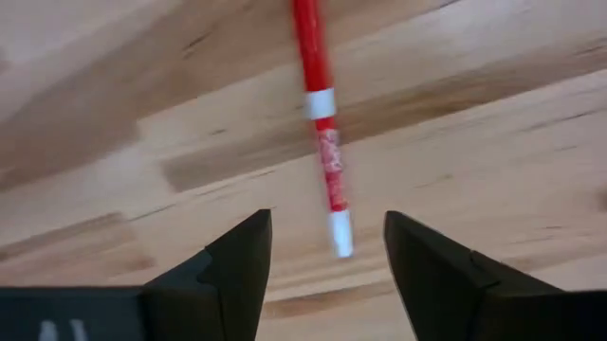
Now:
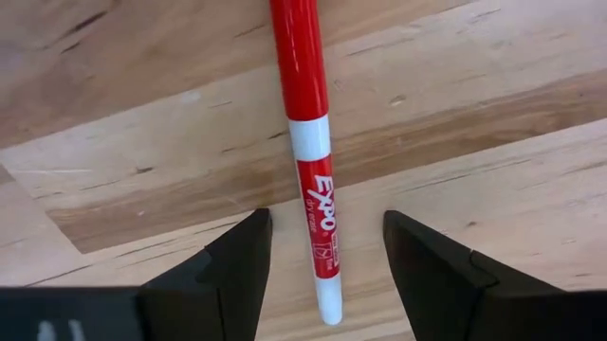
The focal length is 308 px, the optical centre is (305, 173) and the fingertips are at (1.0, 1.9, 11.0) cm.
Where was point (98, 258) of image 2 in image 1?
[185, 197]
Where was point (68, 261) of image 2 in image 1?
[165, 199]
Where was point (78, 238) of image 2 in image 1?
[174, 182]
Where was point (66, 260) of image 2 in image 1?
[164, 198]
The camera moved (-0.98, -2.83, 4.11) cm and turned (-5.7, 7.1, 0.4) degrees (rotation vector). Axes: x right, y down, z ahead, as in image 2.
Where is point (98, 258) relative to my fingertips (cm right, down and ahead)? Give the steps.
Match in image 1: (185, 197)
Lens distortion: small
With the camera's turn undone = (185, 197) rotated by (5.7, -7.1, -0.4) degrees = (139, 168)
Disparity in y = 168 - 258 = -90 px
Pixels from centre = 168 - 173 = -5 px
Depth = (focal length * move down - pixels from centre * move ahead) / disparity = (308 * (-2.83) - (-5) * 4.11) / (-90) = (-871.64 - (-20.55)) / (-90) = -851.09 / (-90) = 9.5 cm
Right of the camera = (x - centre x) * depth / focal length = (98 - 305) * 9.5 / 308 = -6.4 cm
Down from the camera = (y - centre y) * depth / focal length = (258 - 173) * 9.5 / 308 = 2.6 cm
Offset = (right, down, depth) - fingertips = (-6.4, 2.6, 9.5) - (1.0, 1.9, 11.0) = (-7.4, 0.7, -1.5) cm
Is that point where the fingertips would close? no
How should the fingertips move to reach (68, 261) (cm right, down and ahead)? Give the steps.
Match in image 1: (165, 199)
Lens distortion: small
With the camera's turn undone = (165, 199) rotated by (5.7, -7.1, -0.4) degrees = (117, 170)
Disparity in y = 170 - 261 = -91 px
Pixels from centre = 170 - 173 = -3 px
Depth = (focal length * move down - pixels from centre * move ahead) / disparity = (308 * (-2.83) - (-3) * 4.11) / (-91) = (-871.64 - (-12.33)) / (-91) = -859.31 / (-91) = 9.4 cm
Right of the camera ~ -7.4 cm
Down from the camera ~ 2.8 cm
Offset = (right, down, depth) - fingertips = (-7.4, 2.8, 9.4) - (1.0, 1.9, 11.0) = (-8.4, 0.9, -1.6) cm
Is that point where the fingertips would close? no
